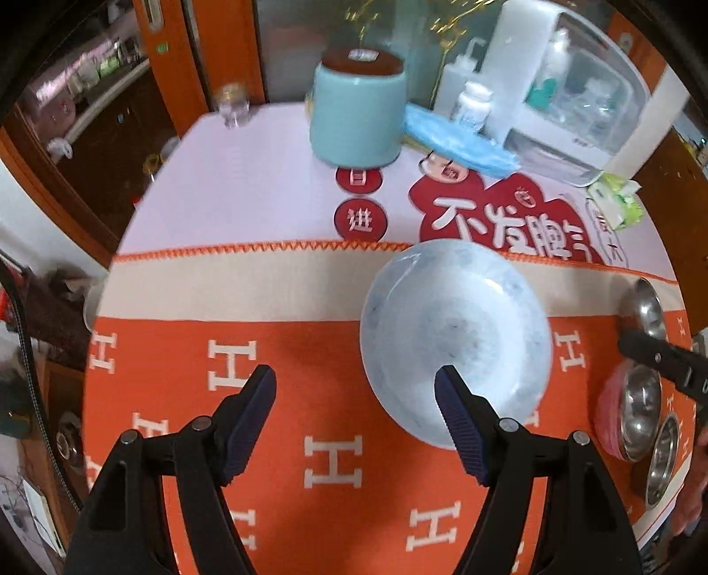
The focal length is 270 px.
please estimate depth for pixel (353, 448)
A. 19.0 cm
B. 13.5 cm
A
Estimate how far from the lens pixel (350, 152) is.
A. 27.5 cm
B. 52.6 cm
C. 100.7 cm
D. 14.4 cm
A
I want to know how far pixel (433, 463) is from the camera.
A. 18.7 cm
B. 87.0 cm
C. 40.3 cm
A
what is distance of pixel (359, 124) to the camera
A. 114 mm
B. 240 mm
B
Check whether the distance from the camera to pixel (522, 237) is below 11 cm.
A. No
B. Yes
A
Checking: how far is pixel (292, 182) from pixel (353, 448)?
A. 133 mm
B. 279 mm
B
